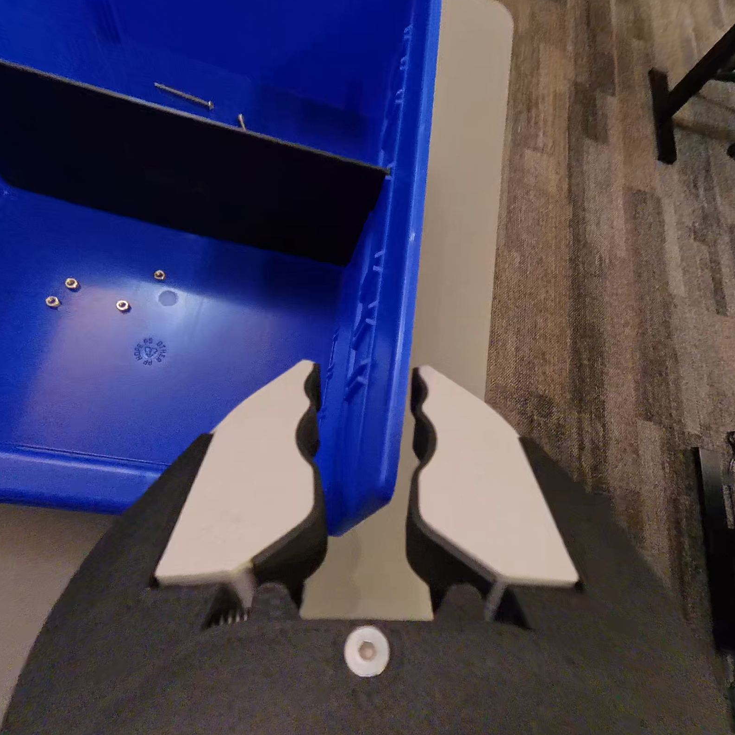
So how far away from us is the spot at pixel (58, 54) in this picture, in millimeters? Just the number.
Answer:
223
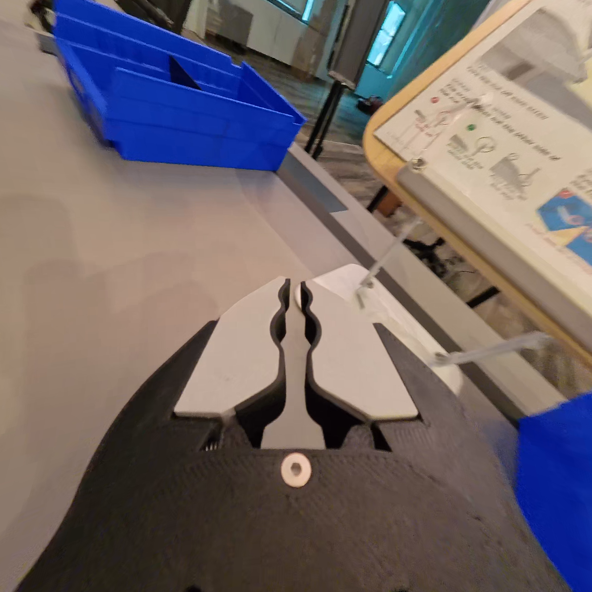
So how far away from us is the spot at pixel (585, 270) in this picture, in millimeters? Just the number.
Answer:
176
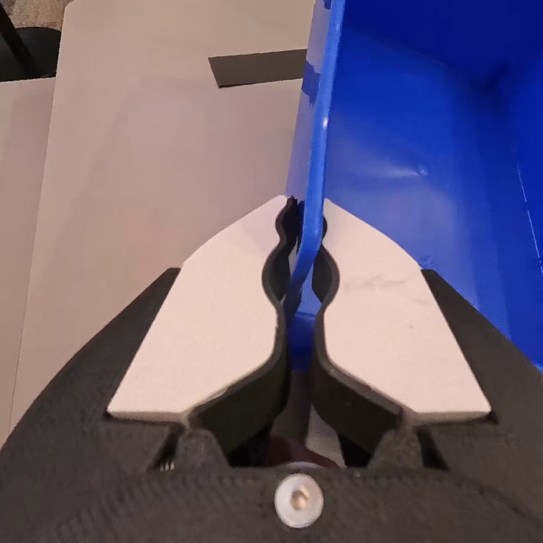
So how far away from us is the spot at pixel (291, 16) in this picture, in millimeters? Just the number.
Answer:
407
